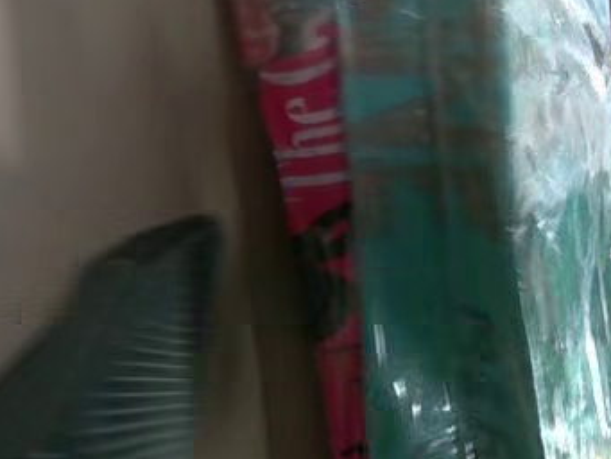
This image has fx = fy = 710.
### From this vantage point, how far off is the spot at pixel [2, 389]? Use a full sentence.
The spot at pixel [2, 389] sits 7.3 cm from the camera.

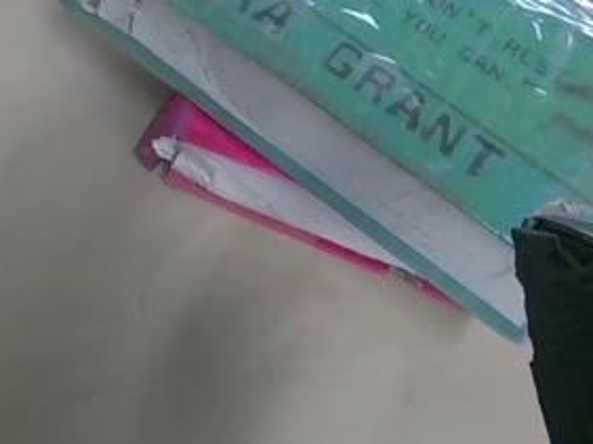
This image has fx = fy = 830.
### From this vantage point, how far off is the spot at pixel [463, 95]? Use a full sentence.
The spot at pixel [463, 95] sits 21.9 cm from the camera.

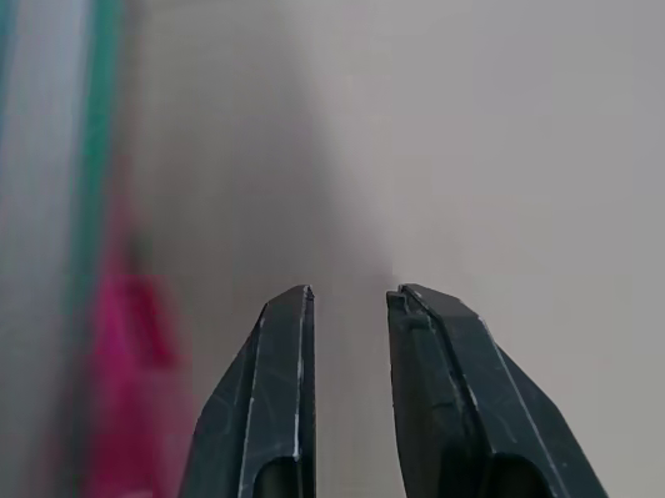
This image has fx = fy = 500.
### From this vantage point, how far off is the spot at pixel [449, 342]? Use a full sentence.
The spot at pixel [449, 342] sits 7.0 cm from the camera.

